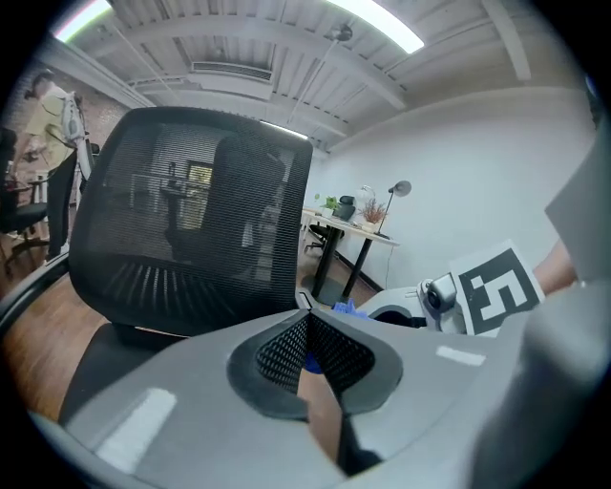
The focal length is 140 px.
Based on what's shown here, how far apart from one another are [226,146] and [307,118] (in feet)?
11.464

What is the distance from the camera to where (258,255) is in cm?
24.5

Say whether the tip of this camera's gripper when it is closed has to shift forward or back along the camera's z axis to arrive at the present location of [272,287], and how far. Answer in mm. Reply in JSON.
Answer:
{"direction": "forward", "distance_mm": 136}

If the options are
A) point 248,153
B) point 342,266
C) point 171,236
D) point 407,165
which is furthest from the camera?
point 342,266

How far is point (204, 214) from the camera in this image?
21.6cm

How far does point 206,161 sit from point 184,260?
18.1 centimetres

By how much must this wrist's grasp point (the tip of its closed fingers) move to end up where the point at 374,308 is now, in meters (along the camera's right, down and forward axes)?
(0.072, 0.024, 0.038)

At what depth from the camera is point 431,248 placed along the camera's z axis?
122.8 centimetres

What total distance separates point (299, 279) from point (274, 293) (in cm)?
138.3

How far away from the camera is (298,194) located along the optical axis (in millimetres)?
278

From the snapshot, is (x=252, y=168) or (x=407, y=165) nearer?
(x=252, y=168)

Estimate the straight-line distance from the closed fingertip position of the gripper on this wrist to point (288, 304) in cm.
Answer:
16.1

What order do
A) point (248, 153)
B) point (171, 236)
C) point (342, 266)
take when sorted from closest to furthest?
1. point (171, 236)
2. point (248, 153)
3. point (342, 266)

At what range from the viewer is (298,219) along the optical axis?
27.5 cm

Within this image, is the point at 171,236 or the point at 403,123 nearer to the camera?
the point at 171,236

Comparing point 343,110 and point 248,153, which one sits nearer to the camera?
point 248,153

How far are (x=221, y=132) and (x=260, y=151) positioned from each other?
9.3 cm

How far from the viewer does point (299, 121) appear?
10.594 feet

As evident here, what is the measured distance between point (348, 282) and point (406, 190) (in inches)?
41.00

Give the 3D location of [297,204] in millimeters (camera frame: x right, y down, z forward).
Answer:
(-16, -70, 276)

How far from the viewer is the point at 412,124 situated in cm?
145.2

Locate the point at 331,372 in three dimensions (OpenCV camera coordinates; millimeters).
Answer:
(16, 80, 69)

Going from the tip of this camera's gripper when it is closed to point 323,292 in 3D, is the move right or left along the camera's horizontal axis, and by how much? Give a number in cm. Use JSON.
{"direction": "right", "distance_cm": 17.7}

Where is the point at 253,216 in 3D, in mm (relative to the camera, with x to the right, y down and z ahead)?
(-92, -43, 247)

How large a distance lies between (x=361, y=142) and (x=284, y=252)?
3.370m

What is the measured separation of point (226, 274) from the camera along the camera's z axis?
0.748 ft

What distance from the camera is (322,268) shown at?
130.2 cm
